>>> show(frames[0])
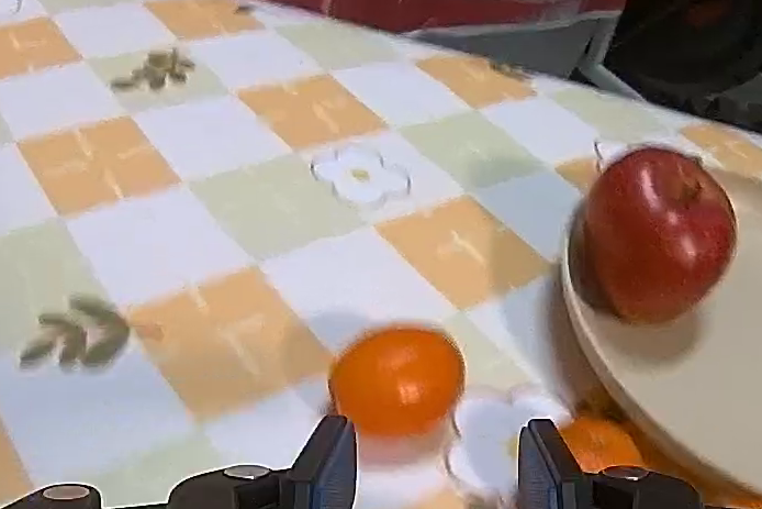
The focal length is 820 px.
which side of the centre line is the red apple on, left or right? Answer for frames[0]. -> right
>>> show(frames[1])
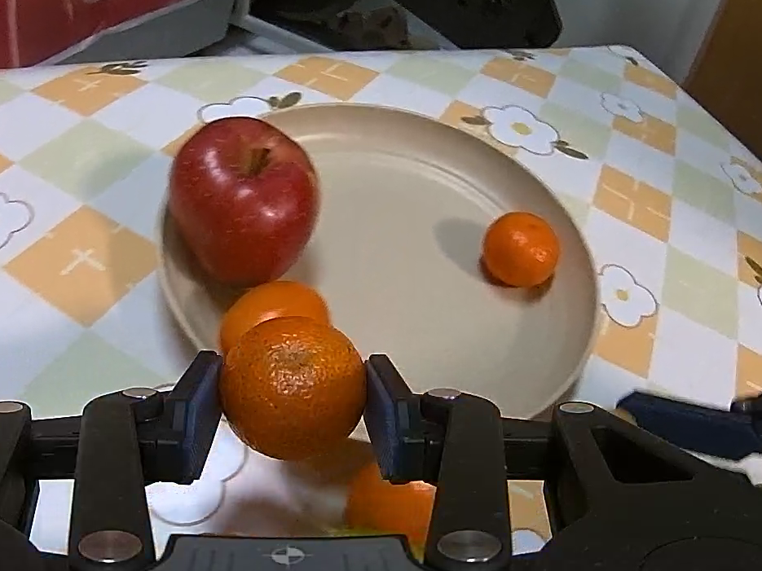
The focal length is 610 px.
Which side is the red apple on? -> left
